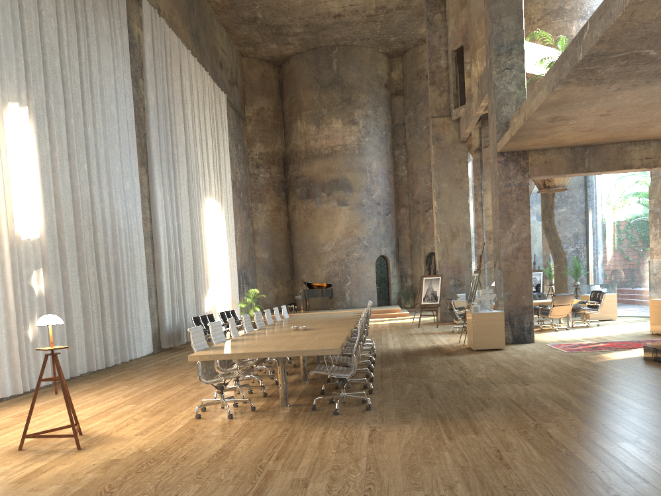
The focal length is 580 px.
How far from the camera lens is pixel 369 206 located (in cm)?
2596

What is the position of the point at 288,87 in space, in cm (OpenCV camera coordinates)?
(-188, -711, 2723)

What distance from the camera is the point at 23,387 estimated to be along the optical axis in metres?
8.49

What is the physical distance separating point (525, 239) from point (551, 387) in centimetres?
529

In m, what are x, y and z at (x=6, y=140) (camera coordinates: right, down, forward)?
(-4.80, -1.58, 8.89)

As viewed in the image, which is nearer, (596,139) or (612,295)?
(596,139)

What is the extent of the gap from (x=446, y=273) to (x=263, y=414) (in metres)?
13.2

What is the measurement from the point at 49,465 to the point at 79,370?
5689 millimetres

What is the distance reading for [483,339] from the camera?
10876mm

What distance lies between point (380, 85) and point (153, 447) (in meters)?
23.8

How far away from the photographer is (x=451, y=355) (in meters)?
10.4

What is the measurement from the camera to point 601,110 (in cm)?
939

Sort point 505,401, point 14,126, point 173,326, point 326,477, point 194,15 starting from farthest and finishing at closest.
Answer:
point 194,15
point 173,326
point 14,126
point 505,401
point 326,477

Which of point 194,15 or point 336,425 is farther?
point 194,15

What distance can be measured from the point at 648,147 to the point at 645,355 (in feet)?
15.9

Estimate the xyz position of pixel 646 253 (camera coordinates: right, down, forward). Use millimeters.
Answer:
(17872, 329, 33285)

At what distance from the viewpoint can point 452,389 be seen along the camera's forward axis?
7247 mm

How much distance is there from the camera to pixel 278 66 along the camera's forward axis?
92.2ft

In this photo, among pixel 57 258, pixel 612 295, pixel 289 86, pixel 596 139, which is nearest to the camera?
pixel 57 258

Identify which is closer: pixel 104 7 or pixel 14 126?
pixel 14 126

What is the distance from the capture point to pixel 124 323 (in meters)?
11.9

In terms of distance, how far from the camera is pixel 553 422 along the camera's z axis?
17.5 ft

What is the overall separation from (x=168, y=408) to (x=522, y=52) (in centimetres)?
958
